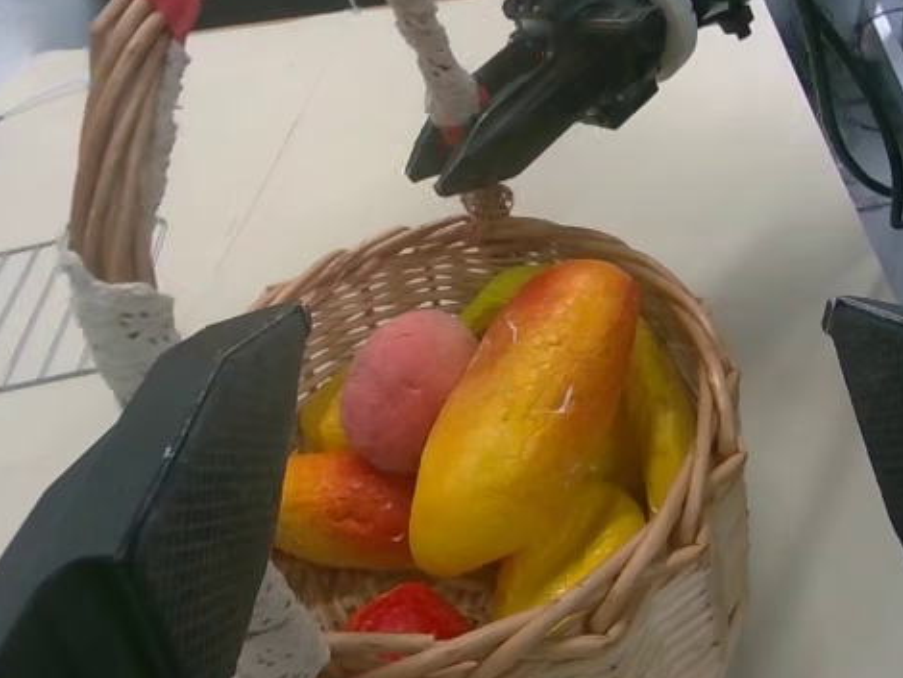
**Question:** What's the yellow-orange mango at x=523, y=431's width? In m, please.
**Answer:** The yellow-orange mango at x=523, y=431: about 0.053 m.

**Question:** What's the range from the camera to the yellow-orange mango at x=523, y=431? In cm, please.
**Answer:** That's 23.0 cm.

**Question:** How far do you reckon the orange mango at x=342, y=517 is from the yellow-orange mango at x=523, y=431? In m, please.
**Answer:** ~0.078 m

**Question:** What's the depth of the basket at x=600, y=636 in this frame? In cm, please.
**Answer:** Approximately 17.4 cm.

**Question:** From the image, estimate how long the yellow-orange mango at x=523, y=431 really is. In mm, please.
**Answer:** Best guess, 113 mm.

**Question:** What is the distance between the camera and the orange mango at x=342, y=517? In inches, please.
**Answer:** Depth: 10.3 in.

